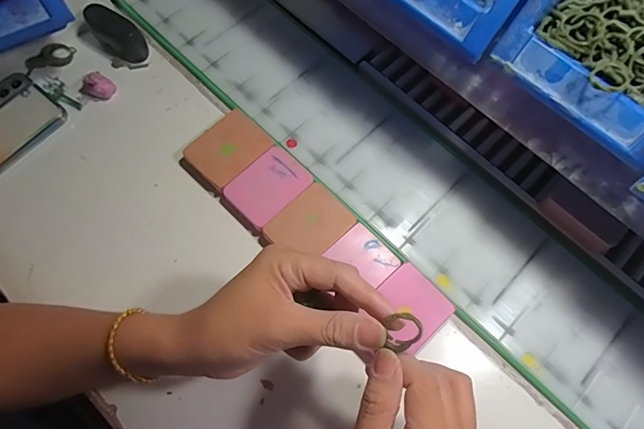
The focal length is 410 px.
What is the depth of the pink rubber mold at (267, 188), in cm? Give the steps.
Endpoints: (239, 218), (300, 164)
Physical span ≈ 7.5 cm
Span in the image = √((300 - 239)² + (218 - 164)²) = 81 px
Distance from the camera = focal length · physical span / span in the image = 410 · 7.5 / 81 = 38.0 cm
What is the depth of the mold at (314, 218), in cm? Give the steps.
Endpoints: (264, 245), (326, 188)
Physical span ≈ 7.5 cm
Span in the image = √((326 - 264)² + (245 - 188)²) = 84 px
Distance from the camera = focal length · physical span / span in the image = 410 · 7.5 / 84 = 36.6 cm
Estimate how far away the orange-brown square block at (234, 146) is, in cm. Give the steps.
Endpoints: (197, 176), (255, 122)
Physical span ≈ 7.5 cm
Span in the image = √((255 - 197)² + (176 - 122)²) = 79 px
Distance from the camera = focal length · physical span / span in the image = 410 · 7.5 / 79 = 38.9 cm
